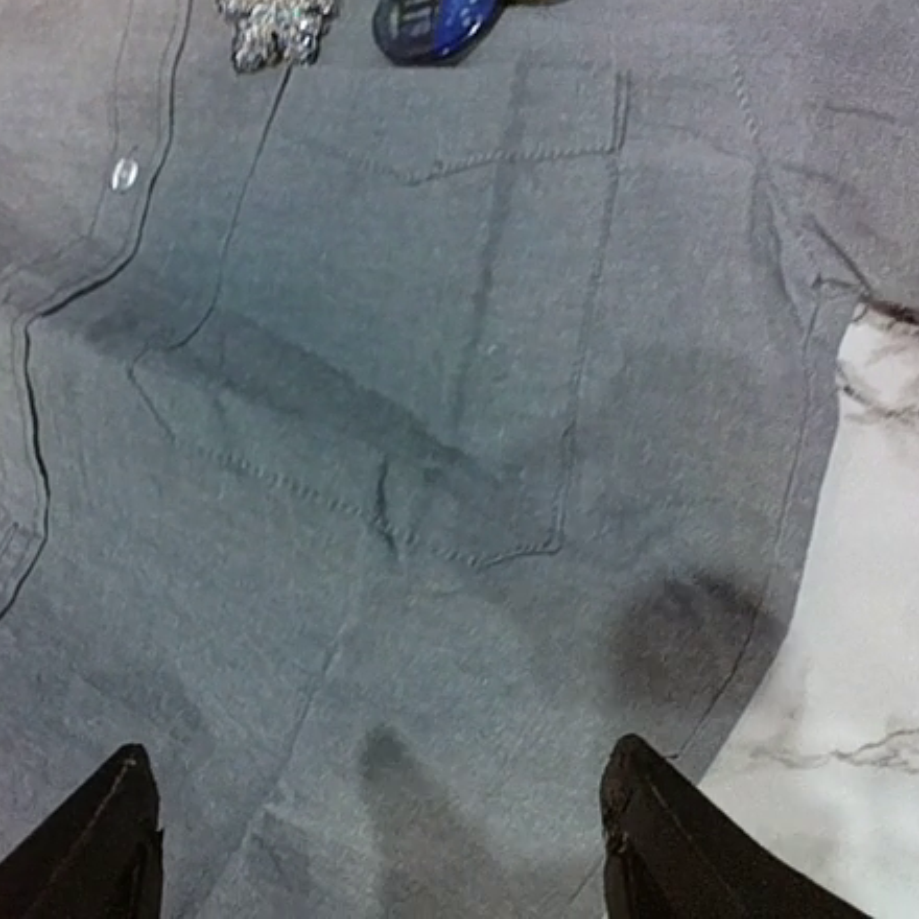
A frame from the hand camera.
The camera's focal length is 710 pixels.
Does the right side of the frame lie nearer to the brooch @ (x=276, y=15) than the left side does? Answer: no
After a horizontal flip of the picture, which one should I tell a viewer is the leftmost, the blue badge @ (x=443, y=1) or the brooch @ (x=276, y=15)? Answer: the blue badge
